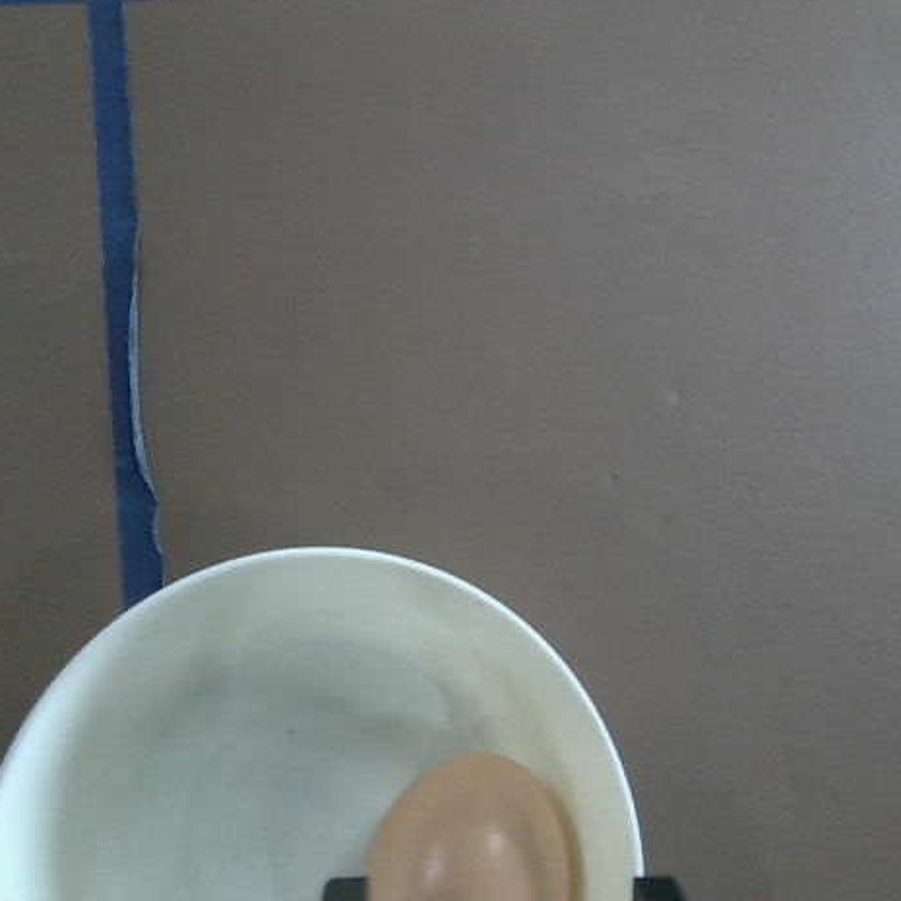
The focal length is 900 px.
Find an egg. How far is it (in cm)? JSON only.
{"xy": [473, 832], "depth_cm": 18.8}
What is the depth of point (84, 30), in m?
0.247
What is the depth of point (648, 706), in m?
0.223
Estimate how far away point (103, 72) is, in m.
0.245
